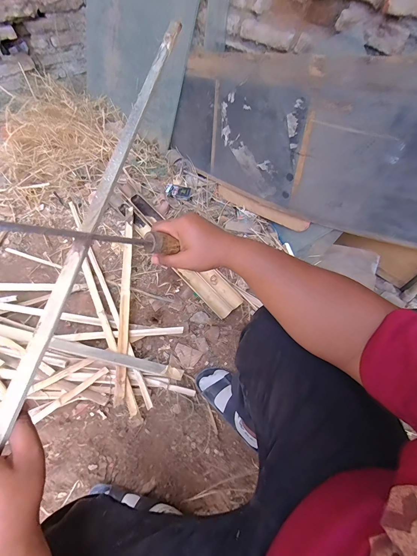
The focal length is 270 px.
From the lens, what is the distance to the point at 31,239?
3.553 ft

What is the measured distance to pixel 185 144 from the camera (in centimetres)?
125.8

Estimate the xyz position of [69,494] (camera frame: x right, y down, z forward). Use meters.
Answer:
(-0.337, 0.524, 0.645)

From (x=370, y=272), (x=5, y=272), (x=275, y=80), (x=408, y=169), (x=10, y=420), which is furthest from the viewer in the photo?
(x=5, y=272)

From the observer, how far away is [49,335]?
0.985ft

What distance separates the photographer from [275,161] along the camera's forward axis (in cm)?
90.8

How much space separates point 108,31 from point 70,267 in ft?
5.25

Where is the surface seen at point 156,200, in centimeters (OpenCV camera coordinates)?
(-22.1, -33.0, 113.9)

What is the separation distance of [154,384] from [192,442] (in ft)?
0.59

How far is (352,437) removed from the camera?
325 mm

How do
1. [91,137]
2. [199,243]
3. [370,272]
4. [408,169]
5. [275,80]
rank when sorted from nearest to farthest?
[199,243] < [408,169] < [275,80] < [370,272] < [91,137]

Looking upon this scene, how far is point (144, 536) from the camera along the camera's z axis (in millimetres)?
318

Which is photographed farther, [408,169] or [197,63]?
[197,63]

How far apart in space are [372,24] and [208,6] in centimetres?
62.3

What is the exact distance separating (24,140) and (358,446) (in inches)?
60.82

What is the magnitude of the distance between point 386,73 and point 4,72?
178.5 cm

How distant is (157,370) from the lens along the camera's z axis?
28.84 inches

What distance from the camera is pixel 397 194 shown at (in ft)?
2.44

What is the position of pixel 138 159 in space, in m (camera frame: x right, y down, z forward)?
(-0.337, -0.569, 1.274)

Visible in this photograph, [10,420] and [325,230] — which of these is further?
[325,230]

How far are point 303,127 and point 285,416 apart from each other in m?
0.78

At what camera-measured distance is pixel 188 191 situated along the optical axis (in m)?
1.18
